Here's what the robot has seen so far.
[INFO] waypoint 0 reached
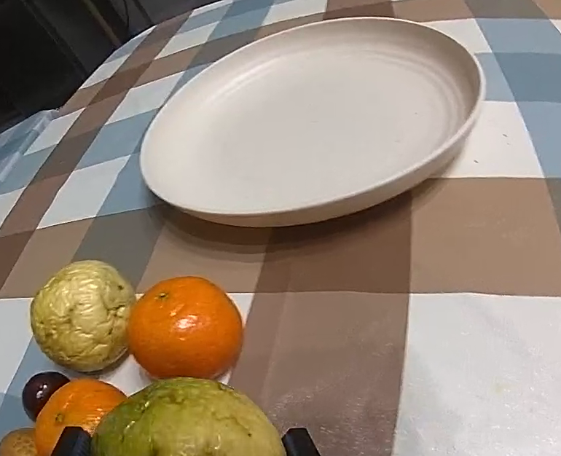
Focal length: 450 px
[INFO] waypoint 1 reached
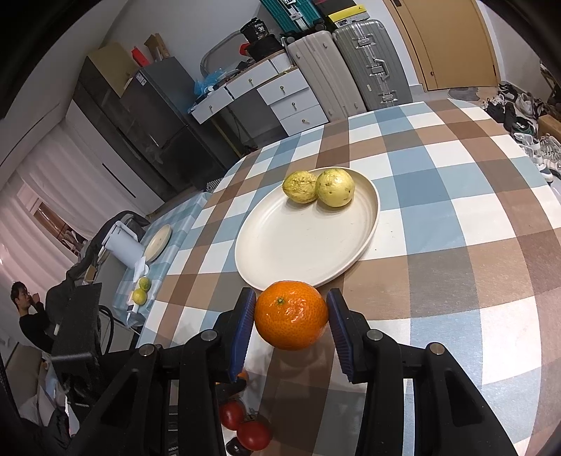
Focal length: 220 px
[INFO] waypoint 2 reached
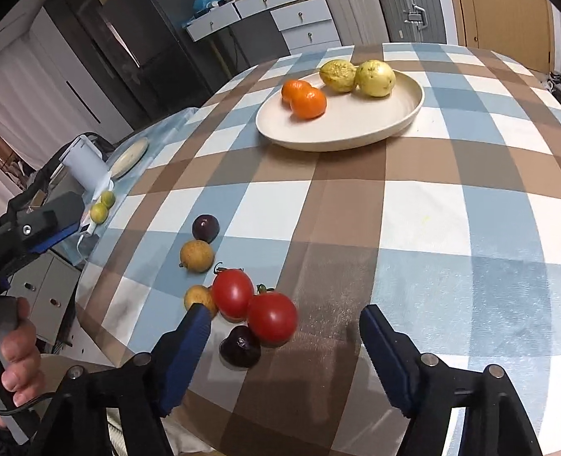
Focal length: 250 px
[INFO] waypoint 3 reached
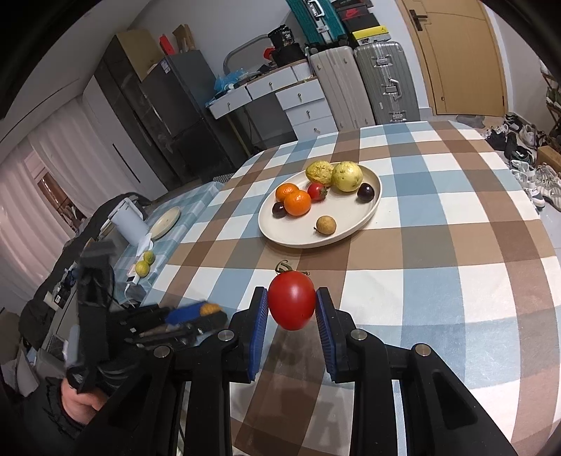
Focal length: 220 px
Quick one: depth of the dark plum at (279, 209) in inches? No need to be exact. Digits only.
14
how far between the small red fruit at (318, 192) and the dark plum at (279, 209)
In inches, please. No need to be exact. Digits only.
3
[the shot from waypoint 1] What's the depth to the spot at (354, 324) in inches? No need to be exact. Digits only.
3
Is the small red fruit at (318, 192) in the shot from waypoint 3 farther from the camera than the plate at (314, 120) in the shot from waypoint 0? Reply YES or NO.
YES.
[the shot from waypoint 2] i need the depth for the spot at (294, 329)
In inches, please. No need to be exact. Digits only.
5
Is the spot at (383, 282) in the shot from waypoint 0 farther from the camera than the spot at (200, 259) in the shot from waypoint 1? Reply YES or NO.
NO.
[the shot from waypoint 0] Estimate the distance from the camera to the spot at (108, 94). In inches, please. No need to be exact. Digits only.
18
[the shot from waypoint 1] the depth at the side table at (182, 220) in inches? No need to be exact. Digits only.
33
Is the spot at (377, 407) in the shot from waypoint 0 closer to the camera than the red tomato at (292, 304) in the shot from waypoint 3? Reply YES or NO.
NO.
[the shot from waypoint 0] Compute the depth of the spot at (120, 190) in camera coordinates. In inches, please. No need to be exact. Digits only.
11
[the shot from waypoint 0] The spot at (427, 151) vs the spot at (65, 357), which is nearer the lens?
spot at (65, 357)
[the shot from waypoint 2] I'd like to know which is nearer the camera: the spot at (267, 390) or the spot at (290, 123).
spot at (267, 390)
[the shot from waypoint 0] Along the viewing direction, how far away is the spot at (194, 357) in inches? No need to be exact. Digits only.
6
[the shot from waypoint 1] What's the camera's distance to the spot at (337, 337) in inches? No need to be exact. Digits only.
4
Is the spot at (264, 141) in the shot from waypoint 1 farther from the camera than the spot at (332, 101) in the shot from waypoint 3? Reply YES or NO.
YES.
